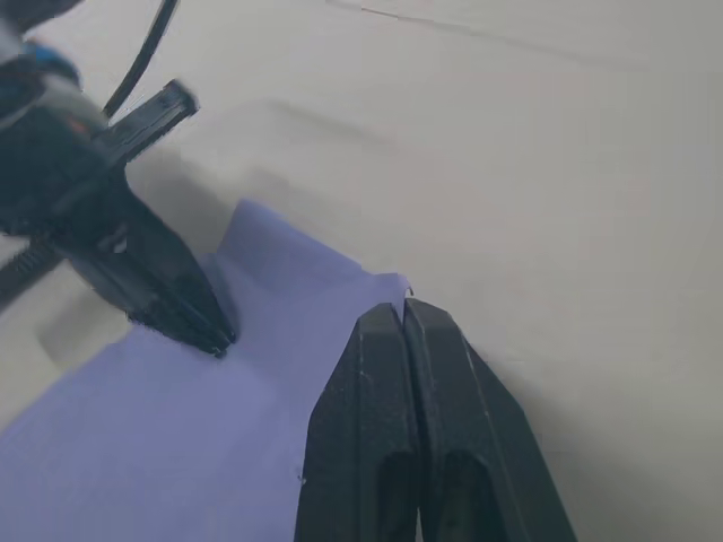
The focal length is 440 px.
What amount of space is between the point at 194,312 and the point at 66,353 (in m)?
0.065

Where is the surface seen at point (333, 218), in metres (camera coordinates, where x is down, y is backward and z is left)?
(-0.018, -0.168, 0.011)

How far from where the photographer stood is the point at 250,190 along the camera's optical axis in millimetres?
190

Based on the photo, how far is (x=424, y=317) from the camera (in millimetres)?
80

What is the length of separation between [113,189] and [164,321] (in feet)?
0.158

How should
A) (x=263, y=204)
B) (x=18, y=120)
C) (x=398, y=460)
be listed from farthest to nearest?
1. (x=263, y=204)
2. (x=18, y=120)
3. (x=398, y=460)

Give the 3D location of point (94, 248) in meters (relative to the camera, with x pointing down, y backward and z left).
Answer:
(-0.006, -0.144, 0.088)

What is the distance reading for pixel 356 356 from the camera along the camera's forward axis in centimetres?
7.3

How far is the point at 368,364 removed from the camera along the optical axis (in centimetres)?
7.0

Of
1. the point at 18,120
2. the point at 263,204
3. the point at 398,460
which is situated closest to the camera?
the point at 398,460

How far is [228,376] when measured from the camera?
0.140 meters

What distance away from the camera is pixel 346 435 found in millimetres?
61

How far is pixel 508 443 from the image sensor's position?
0.061 m

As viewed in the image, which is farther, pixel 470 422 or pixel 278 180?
pixel 278 180

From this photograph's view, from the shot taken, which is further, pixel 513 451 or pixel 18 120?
pixel 18 120

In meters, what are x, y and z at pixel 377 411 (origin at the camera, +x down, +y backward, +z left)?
(0.021, -0.063, -0.002)

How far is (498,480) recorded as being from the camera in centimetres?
5.6

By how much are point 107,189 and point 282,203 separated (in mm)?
62

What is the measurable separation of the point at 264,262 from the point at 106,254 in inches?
2.02

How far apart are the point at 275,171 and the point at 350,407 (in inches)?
5.91

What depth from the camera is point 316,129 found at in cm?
21.2

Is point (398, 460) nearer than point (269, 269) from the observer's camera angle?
Yes
